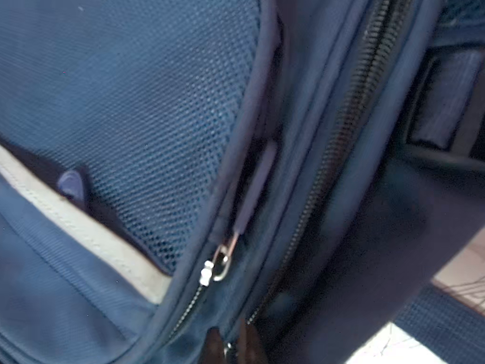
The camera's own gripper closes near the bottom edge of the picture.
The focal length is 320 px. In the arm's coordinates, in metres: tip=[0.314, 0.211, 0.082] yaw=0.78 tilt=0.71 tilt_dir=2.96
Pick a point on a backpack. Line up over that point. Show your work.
Backpack: pixel (229, 137)
Where the gripper would land: (261, 319)
Error right in the picture ≈ 0.000 m
Error up in the picture ≈ 0.059 m
Picture right, in the arm's axes = (cos(yaw), sin(yaw)) = (cos(0.78), sin(0.78)) = (0.711, 0.703)
Picture up, in the arm's axes = (-sin(yaw), cos(yaw)) = (-0.703, 0.711)
Move = error right × picture right + error up × picture up = 0.000 × (0.711, 0.703) + 0.059 × (-0.703, 0.711) = (-0.041, 0.042) m
New position = tip + move = (0.314, 0.211) + (-0.041, 0.042) = (0.273, 0.253) m
Distance to move = √((-0.041)² + 0.042²) = 0.059 m
Lined up before moving (within 0.02 m)? 0.059 ≥ 0.02, so no
